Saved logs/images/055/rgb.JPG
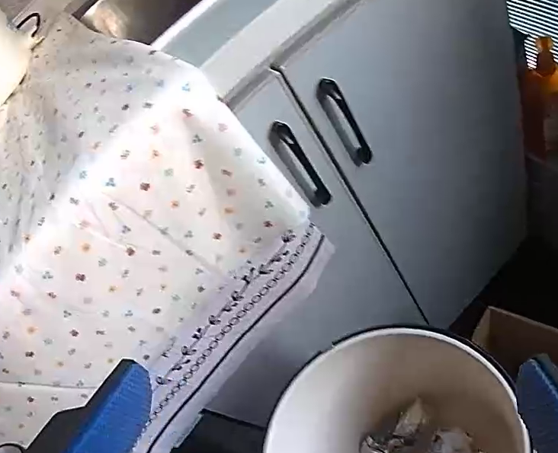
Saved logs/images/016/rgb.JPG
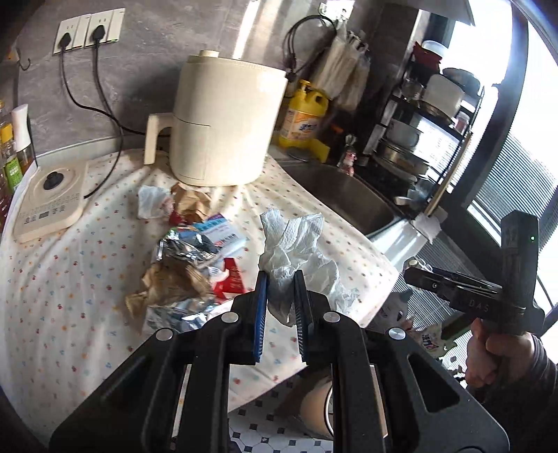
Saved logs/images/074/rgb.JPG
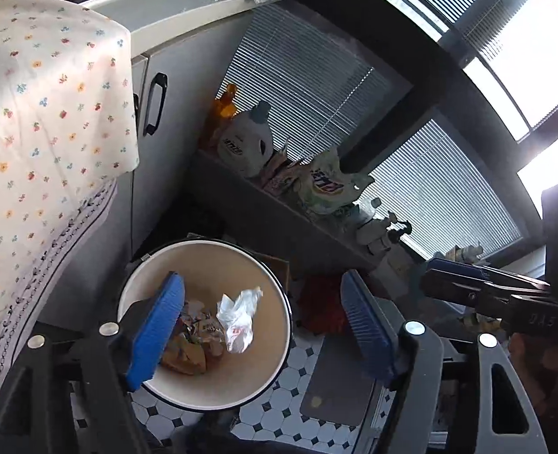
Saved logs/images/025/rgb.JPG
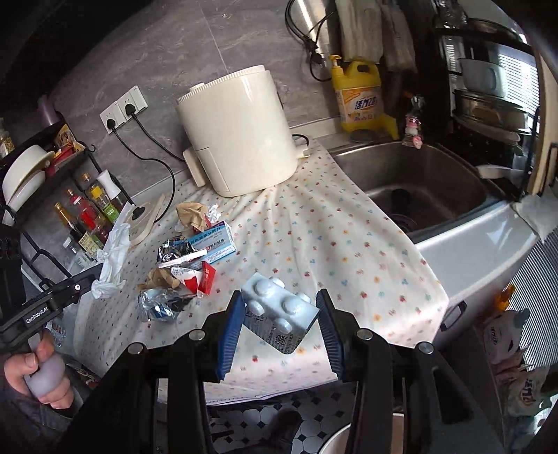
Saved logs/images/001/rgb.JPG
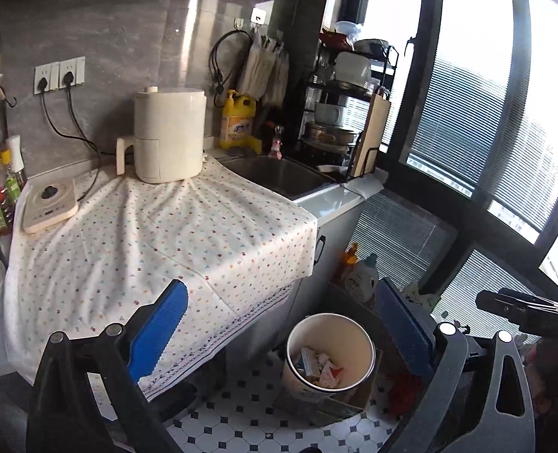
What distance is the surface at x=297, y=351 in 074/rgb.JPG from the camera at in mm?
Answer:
That's 1104 mm.
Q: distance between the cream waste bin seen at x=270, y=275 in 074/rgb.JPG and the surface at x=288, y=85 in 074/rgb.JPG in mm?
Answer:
About 562 mm, straight-line.
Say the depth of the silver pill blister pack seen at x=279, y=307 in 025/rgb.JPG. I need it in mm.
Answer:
It's about 102 mm away.
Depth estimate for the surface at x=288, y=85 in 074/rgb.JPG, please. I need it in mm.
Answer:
That's 701 mm.
